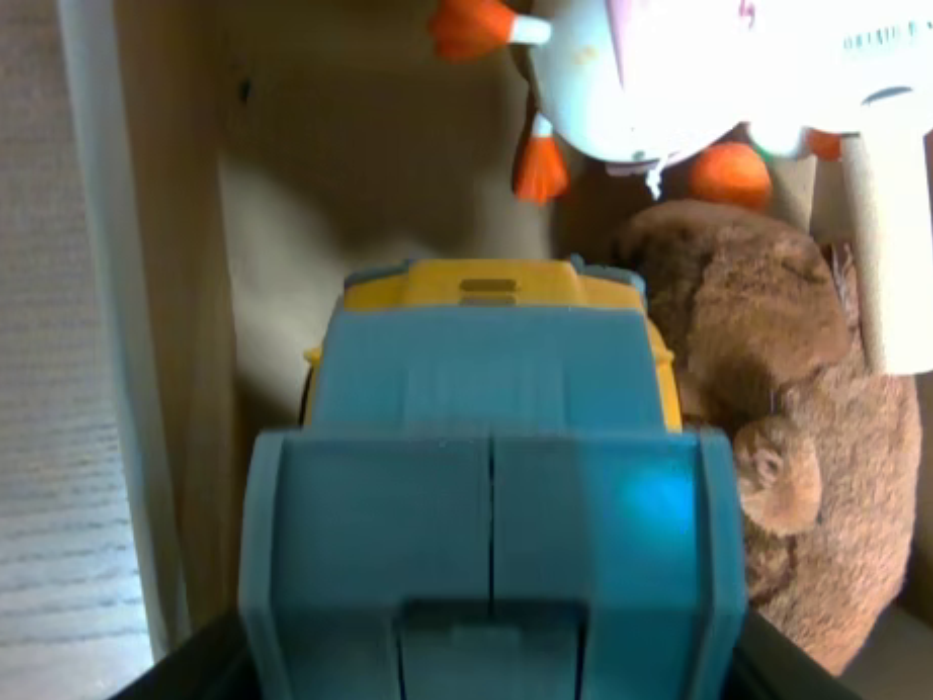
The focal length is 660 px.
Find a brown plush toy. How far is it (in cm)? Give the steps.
Location: (753, 310)
Endpoints: (719, 207), (879, 614)
Size in the image = √((879 − 719)² + (614 − 207)²) = 437 px
Physical size ≈ 9.1 cm
Depth = focal length × physical size / size in the image = 660 × 9.1 / 437 = 13.7 cm
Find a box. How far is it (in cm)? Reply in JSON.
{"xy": [296, 152], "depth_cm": 16.8}
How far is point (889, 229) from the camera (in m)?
0.133
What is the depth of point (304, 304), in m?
0.179
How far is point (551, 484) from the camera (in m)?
0.065
